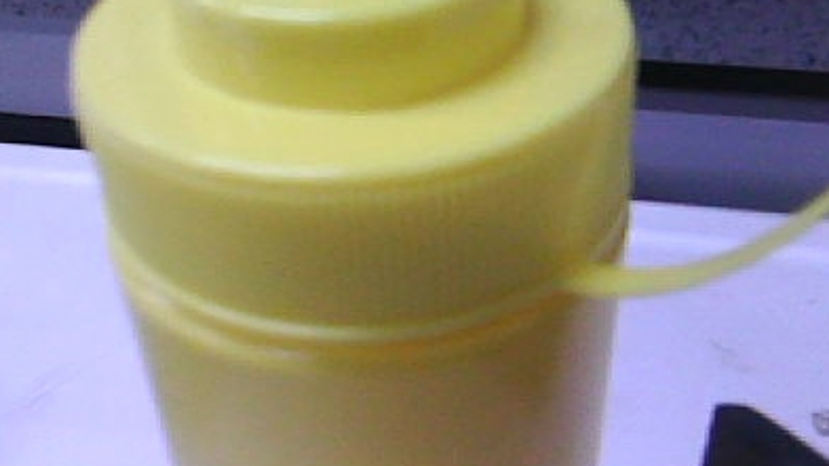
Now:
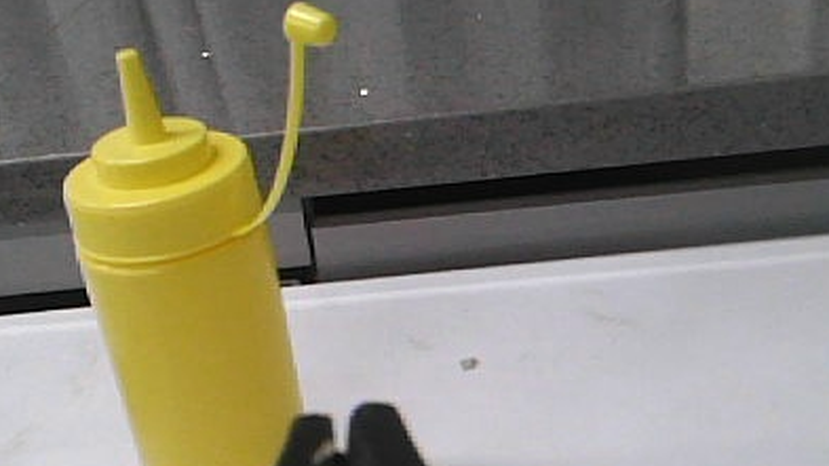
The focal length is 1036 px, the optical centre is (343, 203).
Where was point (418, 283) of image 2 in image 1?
[725, 226]
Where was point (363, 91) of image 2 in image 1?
out of view
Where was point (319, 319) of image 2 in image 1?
hidden
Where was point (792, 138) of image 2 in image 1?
out of view
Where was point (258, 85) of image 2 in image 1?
out of view
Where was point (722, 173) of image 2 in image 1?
out of view
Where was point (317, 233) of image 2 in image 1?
hidden
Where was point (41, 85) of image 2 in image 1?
out of view
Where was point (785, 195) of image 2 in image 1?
out of view
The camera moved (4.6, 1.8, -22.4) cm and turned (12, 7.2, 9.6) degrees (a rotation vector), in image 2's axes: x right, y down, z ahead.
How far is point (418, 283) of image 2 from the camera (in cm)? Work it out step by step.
Match in image 1: (725, 226)
Lens distortion: small
Corrected for the turn = (725, 226) rotated by (-12, -7.2, -9.6) degrees = (606, 388)
Parallax in x = 606 - 418 = 188 px
Pixels from centre = 606 - 343 = 263 px
Depth = (focal length * move right - pixels from centre * move ahead) / parallax = (1036 * 4.6 - 263 * (-22.4)) / 188 = (4765.6 - (-5891.2)) / 188 = 10656.8 / 188 = 56.7 cm
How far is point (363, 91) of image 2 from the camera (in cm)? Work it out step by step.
Match in image 1: out of view, so can't triangulate
Depth ~ 58.5 cm
